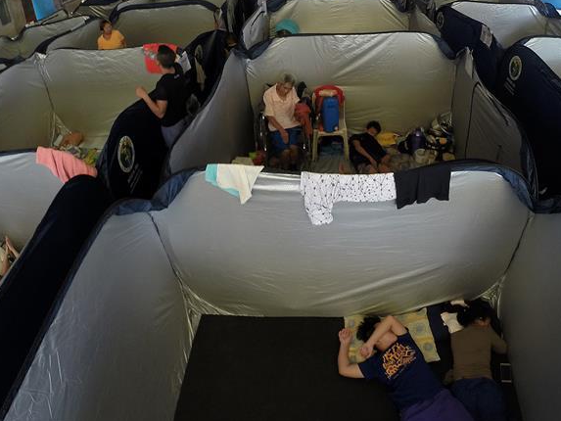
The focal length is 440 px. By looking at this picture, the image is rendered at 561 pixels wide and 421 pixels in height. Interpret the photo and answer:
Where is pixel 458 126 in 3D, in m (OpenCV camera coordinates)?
(1.88, -0.88, 4.40)

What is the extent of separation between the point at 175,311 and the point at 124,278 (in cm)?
60

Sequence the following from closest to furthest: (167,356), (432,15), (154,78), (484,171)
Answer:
(484,171), (167,356), (154,78), (432,15)

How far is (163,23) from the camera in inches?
241

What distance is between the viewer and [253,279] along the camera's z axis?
117 inches

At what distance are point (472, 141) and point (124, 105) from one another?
3.63 metres

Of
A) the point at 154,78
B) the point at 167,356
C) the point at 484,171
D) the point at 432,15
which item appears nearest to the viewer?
the point at 484,171

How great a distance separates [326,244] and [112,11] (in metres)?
5.49

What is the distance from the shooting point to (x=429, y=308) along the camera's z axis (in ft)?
9.73

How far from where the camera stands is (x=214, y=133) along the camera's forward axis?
12.4 feet

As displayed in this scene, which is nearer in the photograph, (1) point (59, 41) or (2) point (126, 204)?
(2) point (126, 204)

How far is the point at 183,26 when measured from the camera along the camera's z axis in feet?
20.0

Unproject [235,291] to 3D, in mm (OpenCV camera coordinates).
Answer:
(-284, 531, 3080)

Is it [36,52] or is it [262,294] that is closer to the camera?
[262,294]

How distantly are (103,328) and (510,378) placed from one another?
233 centimetres

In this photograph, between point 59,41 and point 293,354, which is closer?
point 293,354

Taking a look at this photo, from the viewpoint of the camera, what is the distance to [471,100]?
12.9 ft

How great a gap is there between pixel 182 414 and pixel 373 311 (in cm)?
132

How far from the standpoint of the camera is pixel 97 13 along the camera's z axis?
698 cm

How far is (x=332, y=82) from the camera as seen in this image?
4.80m

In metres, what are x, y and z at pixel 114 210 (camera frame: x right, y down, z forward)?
(-0.86, -0.01, 2.47)

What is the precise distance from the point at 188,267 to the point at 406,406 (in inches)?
62.5

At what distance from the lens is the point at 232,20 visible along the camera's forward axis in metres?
6.98
